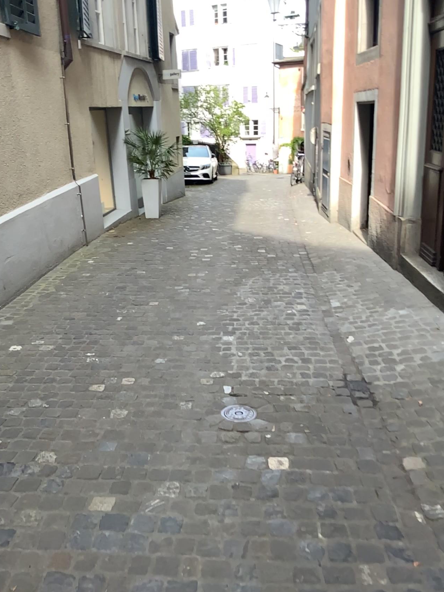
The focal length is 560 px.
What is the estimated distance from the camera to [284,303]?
15.7ft

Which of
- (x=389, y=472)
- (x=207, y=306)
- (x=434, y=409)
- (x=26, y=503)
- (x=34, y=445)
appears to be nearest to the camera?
(x=26, y=503)

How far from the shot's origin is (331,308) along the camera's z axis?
4.61 meters

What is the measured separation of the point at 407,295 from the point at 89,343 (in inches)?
104

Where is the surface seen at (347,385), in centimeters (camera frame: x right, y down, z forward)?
(73, 52, 329)

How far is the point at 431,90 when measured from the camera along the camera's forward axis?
472 centimetres

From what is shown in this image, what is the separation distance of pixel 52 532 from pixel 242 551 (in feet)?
2.33

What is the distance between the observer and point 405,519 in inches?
86.3

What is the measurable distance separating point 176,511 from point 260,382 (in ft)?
4.06

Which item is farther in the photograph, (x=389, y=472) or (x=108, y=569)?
(x=389, y=472)

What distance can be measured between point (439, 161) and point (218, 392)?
284cm

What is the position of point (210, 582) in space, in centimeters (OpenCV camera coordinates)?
(-4, 95, 190)

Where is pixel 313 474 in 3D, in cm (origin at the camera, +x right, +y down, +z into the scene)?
(40, 78, 247)

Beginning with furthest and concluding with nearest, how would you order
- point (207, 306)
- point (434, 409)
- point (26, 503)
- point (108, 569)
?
1. point (207, 306)
2. point (434, 409)
3. point (26, 503)
4. point (108, 569)

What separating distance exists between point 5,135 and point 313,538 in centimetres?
422

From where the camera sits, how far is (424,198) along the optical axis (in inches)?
194

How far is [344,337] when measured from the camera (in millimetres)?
3990

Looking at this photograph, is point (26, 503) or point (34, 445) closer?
point (26, 503)

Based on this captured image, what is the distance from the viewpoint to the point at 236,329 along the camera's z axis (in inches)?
166

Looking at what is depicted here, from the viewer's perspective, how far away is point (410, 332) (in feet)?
13.1

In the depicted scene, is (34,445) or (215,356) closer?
(34,445)

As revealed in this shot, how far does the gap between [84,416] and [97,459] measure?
1.38 ft

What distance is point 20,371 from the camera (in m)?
3.53
